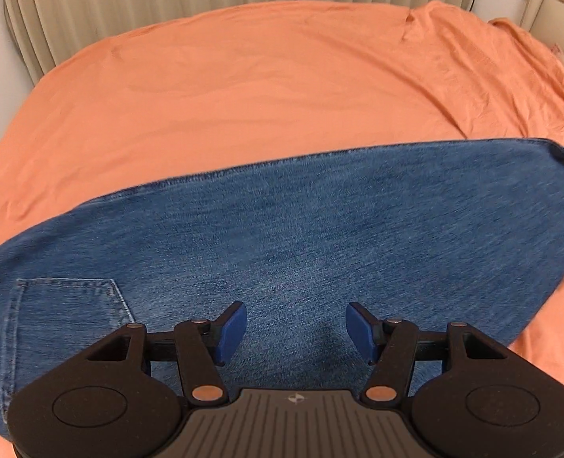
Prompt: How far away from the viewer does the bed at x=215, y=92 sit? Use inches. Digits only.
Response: 14.7

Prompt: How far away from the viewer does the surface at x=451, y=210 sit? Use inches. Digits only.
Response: 9.0

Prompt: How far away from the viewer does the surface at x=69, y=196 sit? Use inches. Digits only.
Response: 11.1

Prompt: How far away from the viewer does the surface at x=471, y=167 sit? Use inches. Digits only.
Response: 10.0

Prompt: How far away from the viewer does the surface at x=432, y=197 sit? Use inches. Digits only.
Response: 9.3

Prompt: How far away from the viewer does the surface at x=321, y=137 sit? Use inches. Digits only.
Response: 11.8

